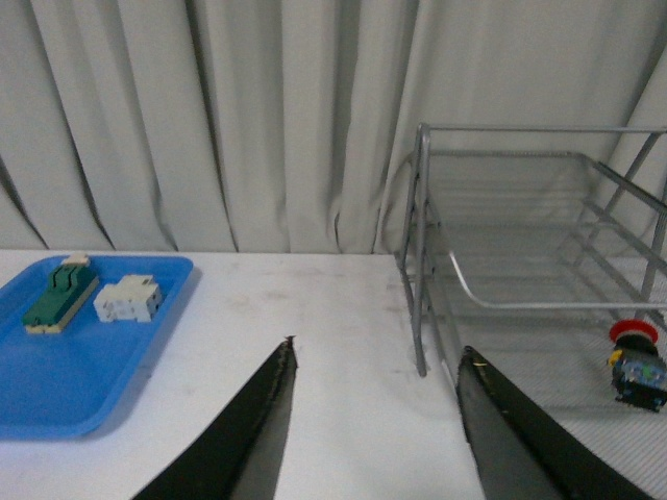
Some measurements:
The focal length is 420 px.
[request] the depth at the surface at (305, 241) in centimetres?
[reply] 70.4 cm
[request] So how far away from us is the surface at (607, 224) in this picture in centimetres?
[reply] 57.7 cm
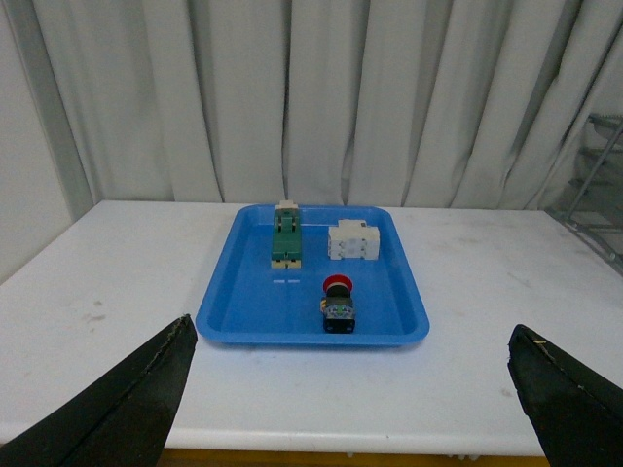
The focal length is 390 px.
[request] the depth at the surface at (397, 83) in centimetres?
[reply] 61.2 cm
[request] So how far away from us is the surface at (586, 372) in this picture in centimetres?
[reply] 8.0 cm
